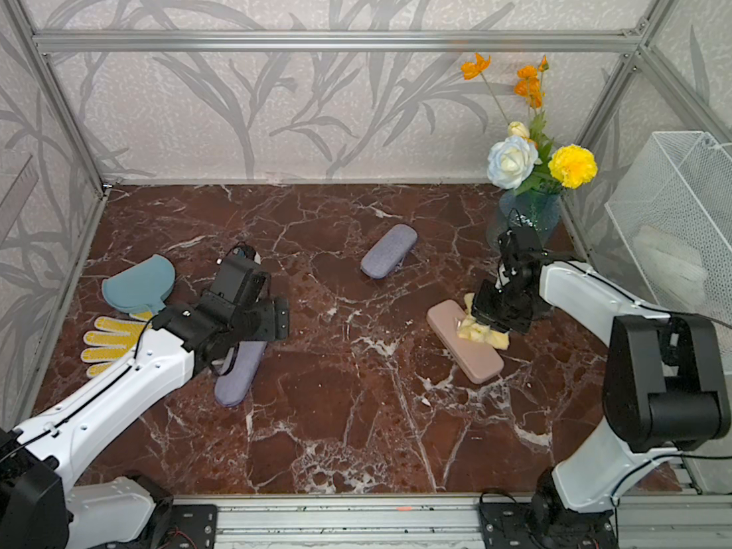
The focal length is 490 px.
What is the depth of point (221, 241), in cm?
111.9
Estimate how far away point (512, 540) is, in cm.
73.9
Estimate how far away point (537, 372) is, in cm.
92.3
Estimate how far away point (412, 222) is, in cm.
116.2
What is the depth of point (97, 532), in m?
0.55
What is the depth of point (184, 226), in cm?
115.0
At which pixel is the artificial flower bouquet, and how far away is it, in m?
(561, 168), 0.841 m
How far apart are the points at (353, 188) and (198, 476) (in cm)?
72.3
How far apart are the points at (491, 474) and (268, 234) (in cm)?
64.4
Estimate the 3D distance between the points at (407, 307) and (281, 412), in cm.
33.3
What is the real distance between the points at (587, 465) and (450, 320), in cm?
38.5
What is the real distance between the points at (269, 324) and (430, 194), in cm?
63.8
